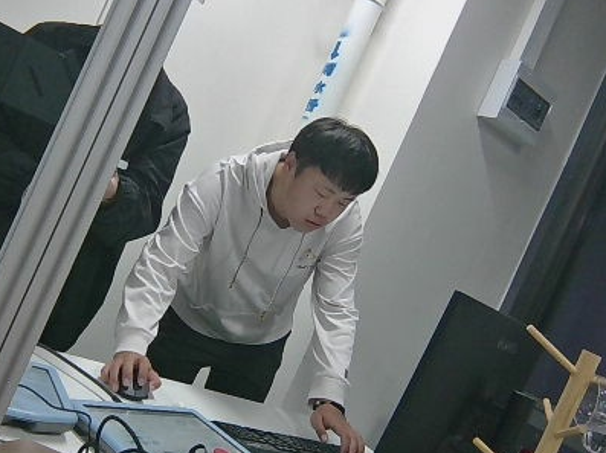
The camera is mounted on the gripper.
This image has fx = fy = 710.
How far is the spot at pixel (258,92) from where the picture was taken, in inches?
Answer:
I'd say 114.8in.
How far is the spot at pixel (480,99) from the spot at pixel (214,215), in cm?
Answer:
They're about 146.0cm apart.
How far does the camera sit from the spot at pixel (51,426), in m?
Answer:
The camera is 1.010m from the spot at pixel (51,426).
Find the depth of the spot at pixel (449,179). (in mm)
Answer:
2791mm from the camera.
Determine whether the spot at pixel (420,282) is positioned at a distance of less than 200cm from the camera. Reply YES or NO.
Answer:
NO
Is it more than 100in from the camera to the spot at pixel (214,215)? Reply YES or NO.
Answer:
NO
